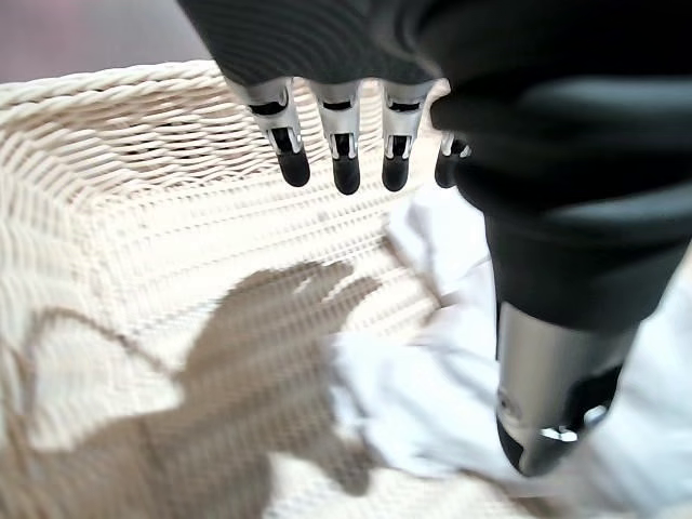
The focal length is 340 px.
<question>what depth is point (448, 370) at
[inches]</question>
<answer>6.9 inches</answer>
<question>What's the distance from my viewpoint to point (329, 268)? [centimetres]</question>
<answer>23.1 centimetres</answer>
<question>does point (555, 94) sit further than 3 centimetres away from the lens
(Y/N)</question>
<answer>Y</answer>
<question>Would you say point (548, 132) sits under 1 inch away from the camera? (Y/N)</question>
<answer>N</answer>
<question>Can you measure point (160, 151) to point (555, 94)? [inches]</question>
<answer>9.1 inches</answer>
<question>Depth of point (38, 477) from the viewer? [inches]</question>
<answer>4.7 inches</answer>
